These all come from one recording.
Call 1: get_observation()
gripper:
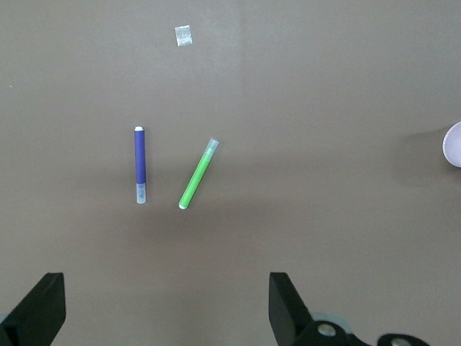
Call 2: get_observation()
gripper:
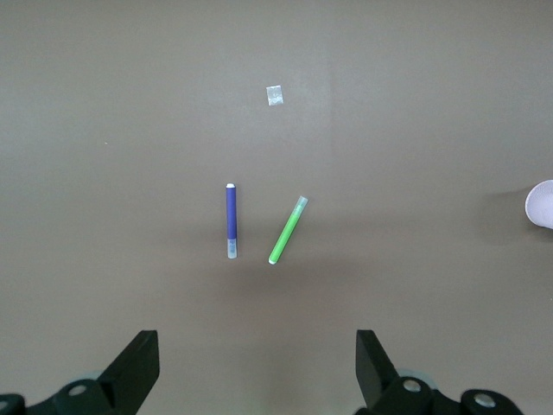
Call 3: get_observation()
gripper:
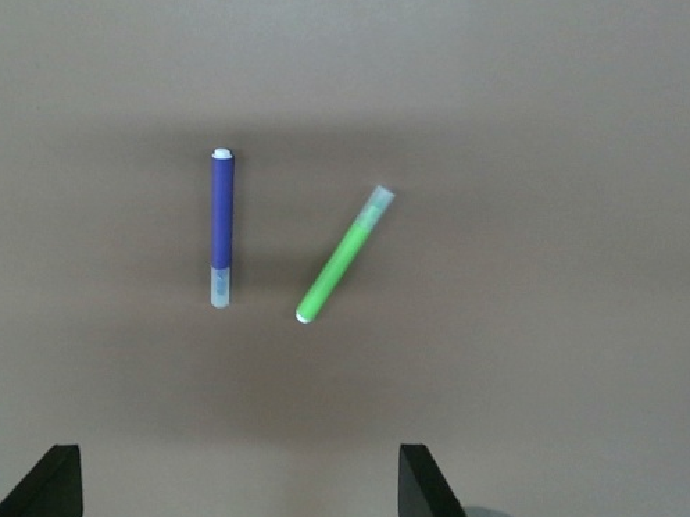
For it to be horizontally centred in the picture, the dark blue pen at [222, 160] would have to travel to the right.
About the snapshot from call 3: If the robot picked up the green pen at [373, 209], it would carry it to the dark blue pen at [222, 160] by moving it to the left in the frame.
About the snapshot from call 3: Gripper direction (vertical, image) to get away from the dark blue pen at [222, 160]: down.
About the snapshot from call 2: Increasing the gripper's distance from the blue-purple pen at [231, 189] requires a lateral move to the right.
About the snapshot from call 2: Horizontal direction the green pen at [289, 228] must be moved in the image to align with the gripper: left.
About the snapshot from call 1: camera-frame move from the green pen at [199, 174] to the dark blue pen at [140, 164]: 10.0 centimeters left, 1.7 centimeters up and 0.0 centimeters forward
